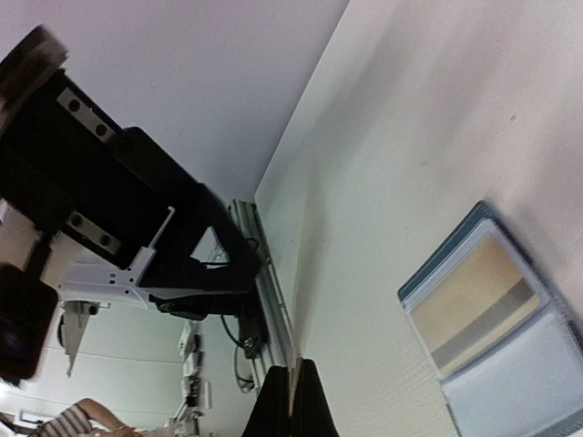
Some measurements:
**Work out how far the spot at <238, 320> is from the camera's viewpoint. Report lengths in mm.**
498 millimeters.

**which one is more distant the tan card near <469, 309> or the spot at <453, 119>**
The spot at <453, 119>.

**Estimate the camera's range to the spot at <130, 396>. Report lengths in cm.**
188.6 centimeters.

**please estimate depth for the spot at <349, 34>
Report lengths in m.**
0.380 meters.

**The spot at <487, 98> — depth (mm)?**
190 millimeters.

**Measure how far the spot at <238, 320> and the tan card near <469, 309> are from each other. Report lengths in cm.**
39.6 centimeters.

